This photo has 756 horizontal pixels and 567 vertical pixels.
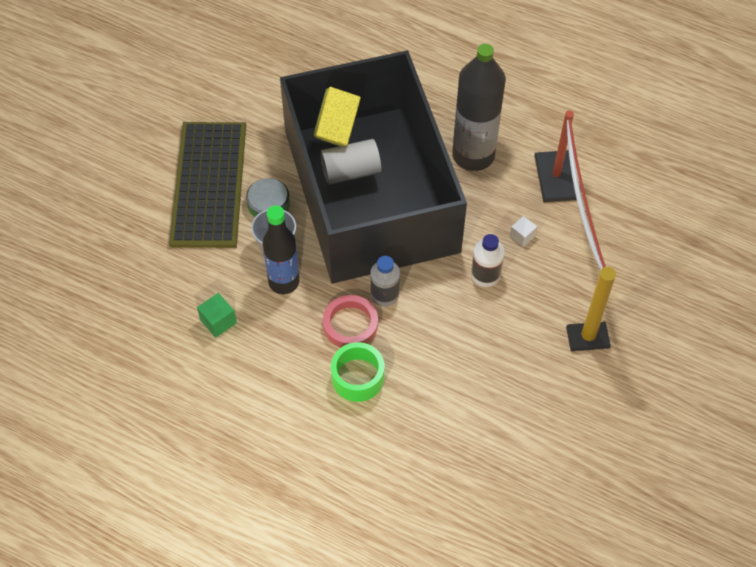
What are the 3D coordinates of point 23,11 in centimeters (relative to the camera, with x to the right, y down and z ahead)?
(-78.1, -59.9, 267.7)

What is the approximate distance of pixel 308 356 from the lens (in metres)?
2.24

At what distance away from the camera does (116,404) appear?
218.8 centimetres

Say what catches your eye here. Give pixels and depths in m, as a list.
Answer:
- sponge (336,117): 2.328 m

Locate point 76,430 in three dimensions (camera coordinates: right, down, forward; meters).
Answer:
(-0.536, 0.260, 2.162)

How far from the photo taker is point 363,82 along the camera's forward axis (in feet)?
7.97

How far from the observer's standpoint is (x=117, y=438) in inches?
84.76

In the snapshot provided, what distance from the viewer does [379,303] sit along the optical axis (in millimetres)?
2291

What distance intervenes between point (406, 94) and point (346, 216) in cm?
29.1

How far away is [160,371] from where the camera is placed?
2.22 metres

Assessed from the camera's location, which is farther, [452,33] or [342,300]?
[452,33]

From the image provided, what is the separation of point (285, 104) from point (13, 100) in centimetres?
60.7

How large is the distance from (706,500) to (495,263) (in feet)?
1.84

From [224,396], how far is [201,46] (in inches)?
33.11

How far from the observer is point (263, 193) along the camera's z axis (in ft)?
7.82

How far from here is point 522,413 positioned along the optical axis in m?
2.18

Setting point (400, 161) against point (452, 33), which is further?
point (452, 33)

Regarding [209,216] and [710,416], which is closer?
[710,416]
